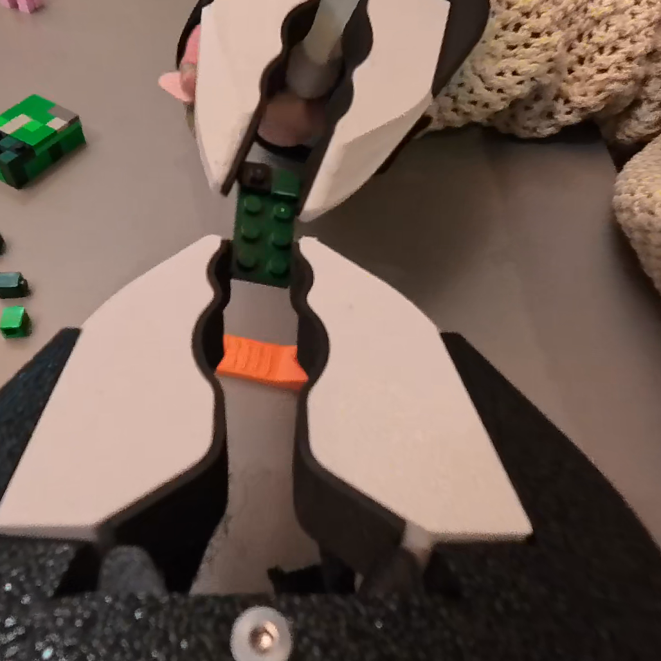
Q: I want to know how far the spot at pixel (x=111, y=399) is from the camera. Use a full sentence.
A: The spot at pixel (x=111, y=399) lies at roughly 3.0 in from the camera.
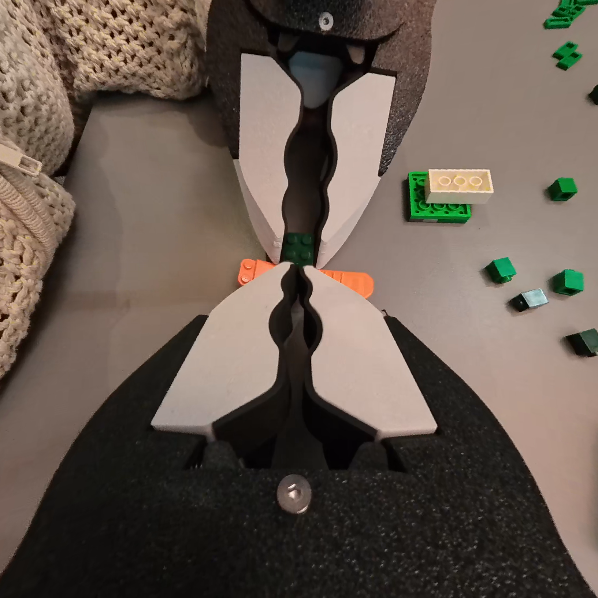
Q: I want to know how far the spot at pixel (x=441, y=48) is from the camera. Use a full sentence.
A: The spot at pixel (x=441, y=48) lies at roughly 8.7 in from the camera.
